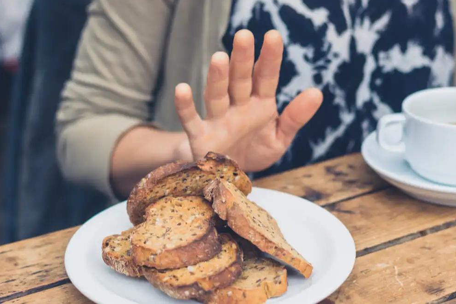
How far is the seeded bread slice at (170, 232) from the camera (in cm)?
70.8
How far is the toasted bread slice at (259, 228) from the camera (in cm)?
71.7
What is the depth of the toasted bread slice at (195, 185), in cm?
81.1
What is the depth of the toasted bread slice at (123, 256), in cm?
73.2
